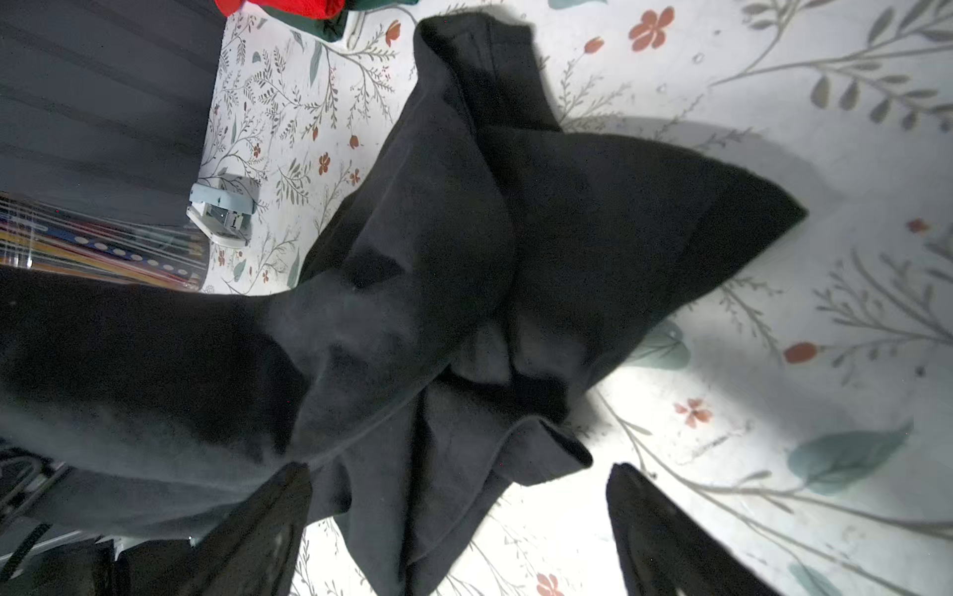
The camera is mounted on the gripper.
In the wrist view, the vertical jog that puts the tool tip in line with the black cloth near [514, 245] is 3.4 centimeters up.
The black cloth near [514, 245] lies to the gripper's right.
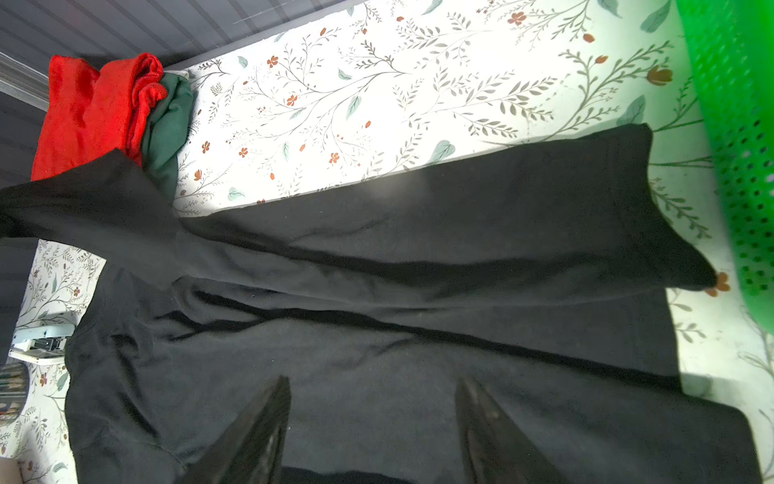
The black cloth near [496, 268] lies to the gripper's right.
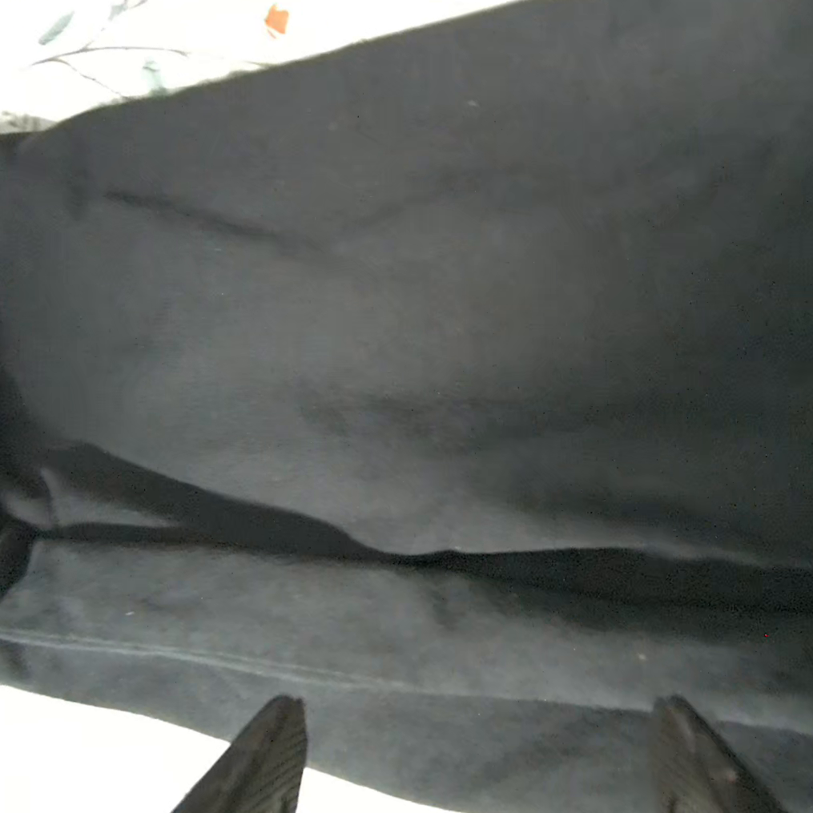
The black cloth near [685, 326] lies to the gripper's right.
